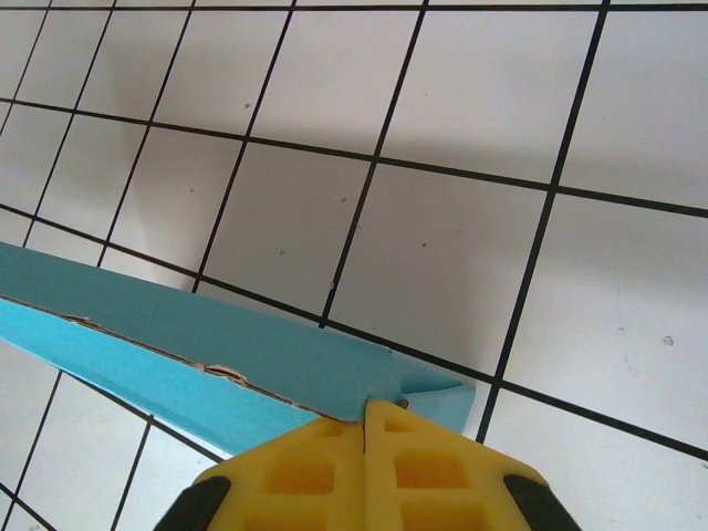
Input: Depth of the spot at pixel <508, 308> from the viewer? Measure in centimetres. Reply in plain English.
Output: Along the camera's viewing axis, the spot at pixel <508, 308> is 21.5 cm out.
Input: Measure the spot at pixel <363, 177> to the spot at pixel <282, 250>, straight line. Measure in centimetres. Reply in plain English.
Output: The estimated distance from the spot at pixel <282, 250> to the spot at pixel <363, 177> is 6.7 cm.
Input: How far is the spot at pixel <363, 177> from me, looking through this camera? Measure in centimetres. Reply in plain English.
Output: The distance between the lens and the spot at pixel <363, 177> is 26.0 cm.
